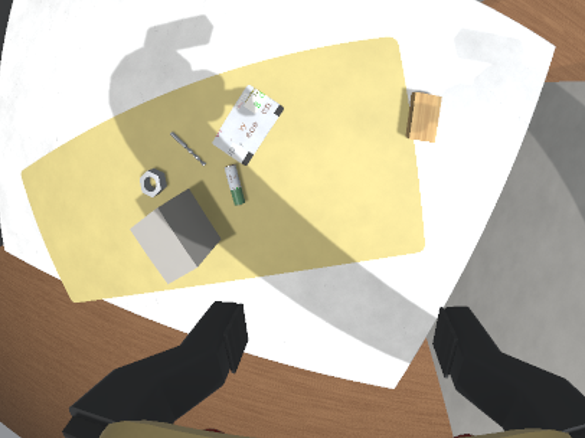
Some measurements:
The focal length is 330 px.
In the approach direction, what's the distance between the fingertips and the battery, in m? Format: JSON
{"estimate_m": 0.30}
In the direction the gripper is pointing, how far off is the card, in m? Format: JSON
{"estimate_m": 0.31}
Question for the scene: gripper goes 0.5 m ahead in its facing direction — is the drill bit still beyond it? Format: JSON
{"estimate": false}
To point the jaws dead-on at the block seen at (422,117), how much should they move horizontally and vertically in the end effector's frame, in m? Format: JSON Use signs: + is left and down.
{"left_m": -0.09, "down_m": -0.07}
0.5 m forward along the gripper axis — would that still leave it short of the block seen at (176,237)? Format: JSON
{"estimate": false}
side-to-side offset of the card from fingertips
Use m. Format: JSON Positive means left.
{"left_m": 0.11}
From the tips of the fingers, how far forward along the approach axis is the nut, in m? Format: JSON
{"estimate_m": 0.30}
